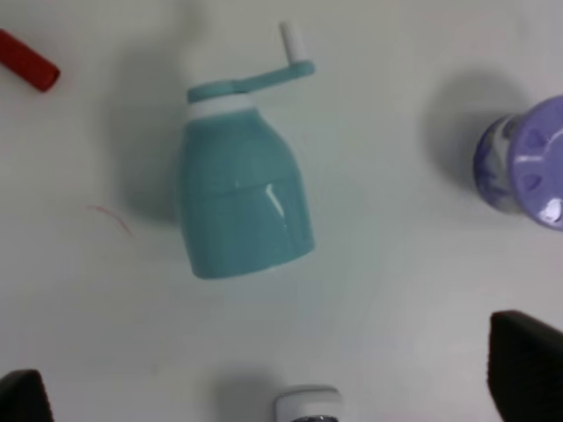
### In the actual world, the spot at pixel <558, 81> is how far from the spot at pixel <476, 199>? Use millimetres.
I get 84 mm.

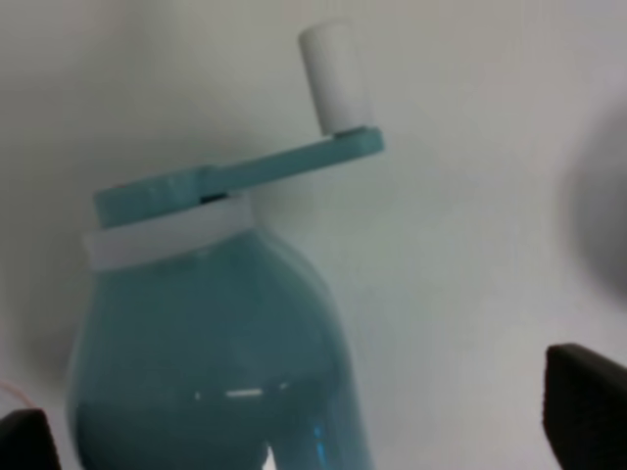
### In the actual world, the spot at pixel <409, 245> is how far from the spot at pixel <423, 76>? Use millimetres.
I get 50 mm.

